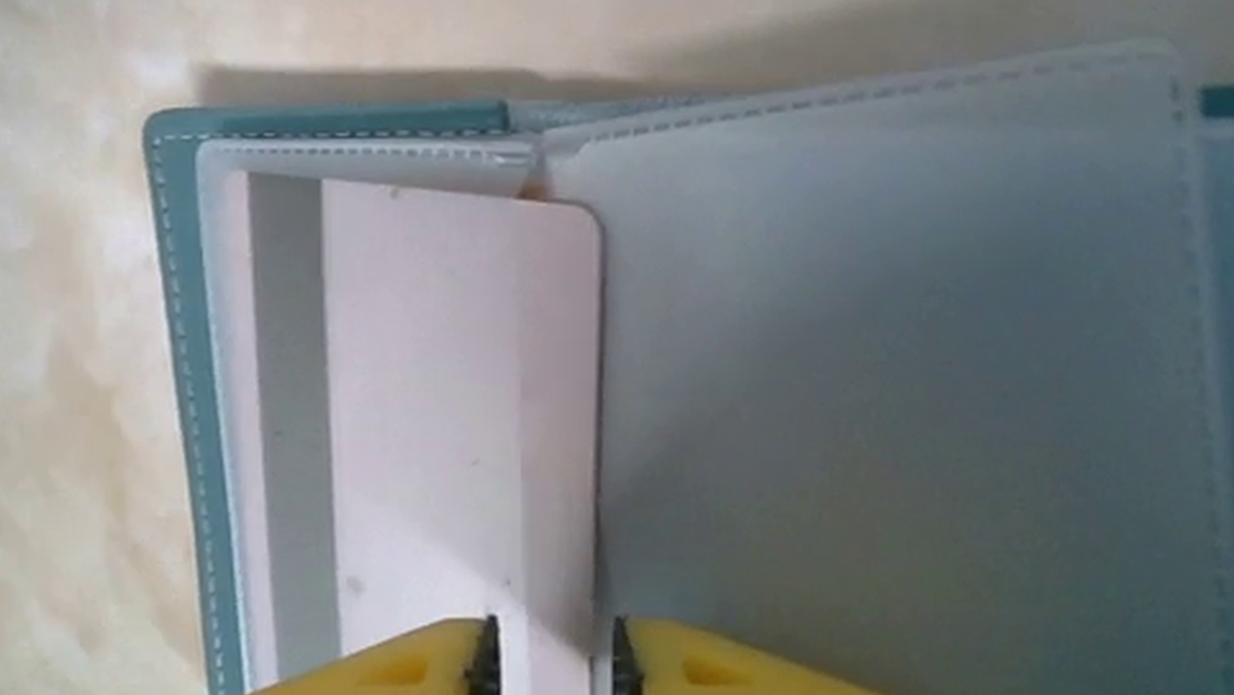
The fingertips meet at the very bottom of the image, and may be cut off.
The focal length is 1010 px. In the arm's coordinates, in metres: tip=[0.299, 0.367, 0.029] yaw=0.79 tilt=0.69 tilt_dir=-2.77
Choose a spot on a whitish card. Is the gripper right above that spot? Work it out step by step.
Whitish card: at (450, 406)
Going straight down, the gripper lands at: (603, 635)
Offset right in the picture ≈ -0.020 m
Offset up in the picture ≈ 0.019 m
Picture right, in the arm's axes = (cos(yaw), sin(yaw)) = (cos(0.79), sin(0.79)) = (0.704, 0.710)
Picture up, in the arm's axes = (-sin(yaw), cos(yaw)) = (-0.710, 0.704)
Move = offset right × picture right + offset up × picture up = -0.020 × (0.704, 0.710) + 0.019 × (-0.710, 0.704) = (-0.028, -0.001) m
New position = tip + move = (0.299, 0.367) + (-0.028, -0.001) = (0.271, 0.366) m
Distance to move = √((-0.028)² + (-0.001)²) = 0.028 m
Lined up (within 0.02 m)? 0.028 ≥ 0.02, so no
